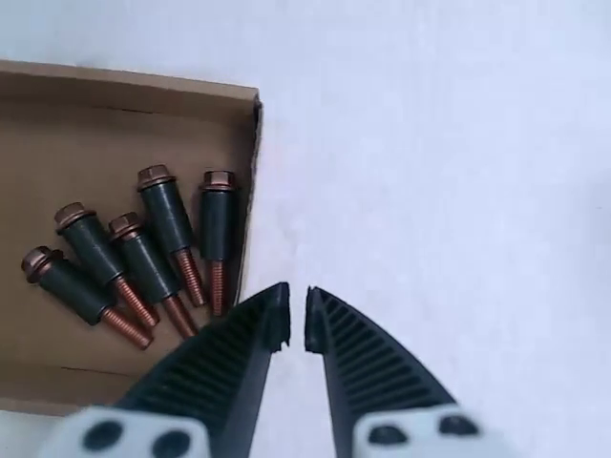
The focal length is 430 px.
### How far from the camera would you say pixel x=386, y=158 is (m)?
0.225 metres

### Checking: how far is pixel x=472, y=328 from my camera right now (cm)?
22.8 centimetres

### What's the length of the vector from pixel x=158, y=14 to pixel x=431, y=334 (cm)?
21.8 centimetres

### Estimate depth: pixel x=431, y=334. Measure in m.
0.228 metres

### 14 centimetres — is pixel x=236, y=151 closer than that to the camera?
no

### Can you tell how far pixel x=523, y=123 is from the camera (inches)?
8.8 inches

